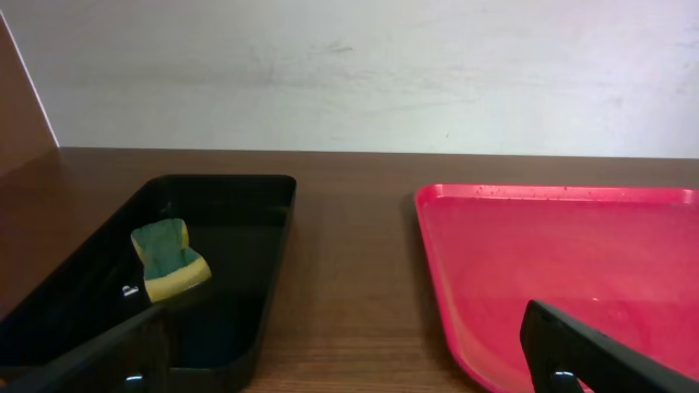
Is the sponge at a distance of less than 14 cm from the tips of the gripper fingers? Answer yes or no.
no
What left-right shift would put the TCP in line with the tray @ 585,249 in centimetres? Reply in plain English.
That's 26.1 cm right.
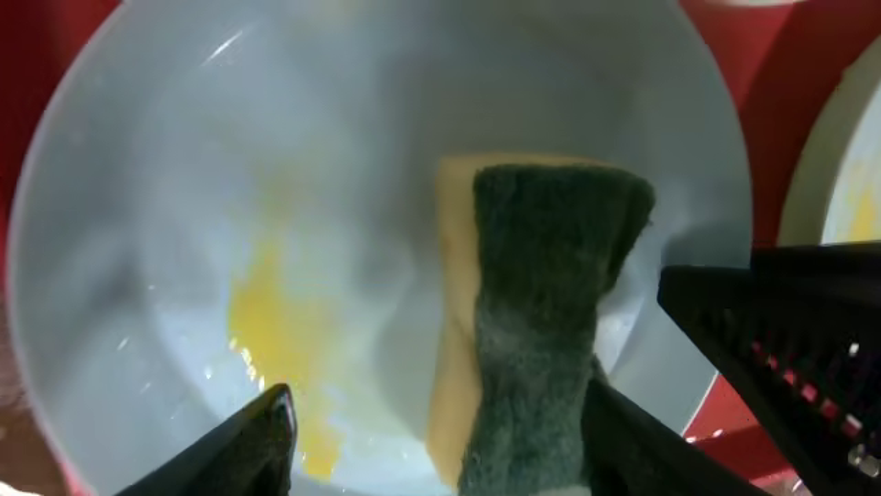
Is the sponge at a distance of less than 7 cm from the tips of the gripper fingers? Answer yes or no.
yes
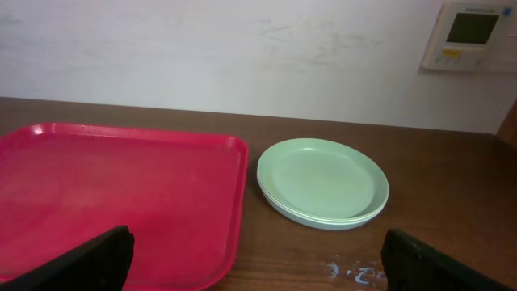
Is the tray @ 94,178 at a distance of less than 86 cm from the tips of the gripper fingers? Answer yes or no.
yes
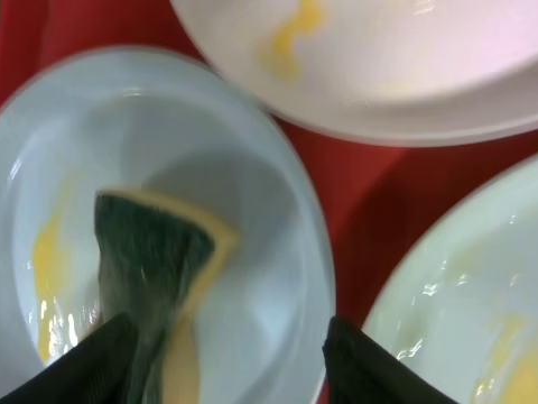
Is the sponge at a distance of less than 6 cm from the tips of the gripper fingers? Answer yes or no.
yes
